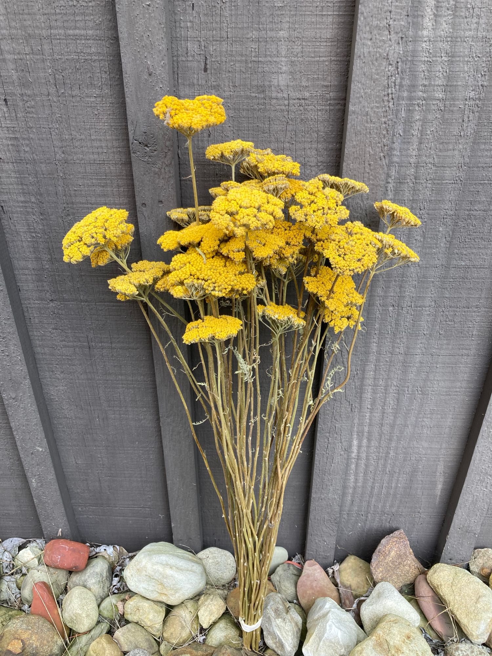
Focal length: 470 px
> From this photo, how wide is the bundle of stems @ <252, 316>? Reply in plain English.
The real-world width of the bundle of stems @ <252, 316> is close to 0.356 meters.
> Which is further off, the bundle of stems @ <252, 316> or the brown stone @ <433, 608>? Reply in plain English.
Measured from the camera, the farther of the bundle of stems @ <252, 316> and the brown stone @ <433, 608> is the brown stone.
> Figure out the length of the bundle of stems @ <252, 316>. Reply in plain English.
The maximum extent of the bundle of stems @ <252, 316> is roughly 0.570 meters.
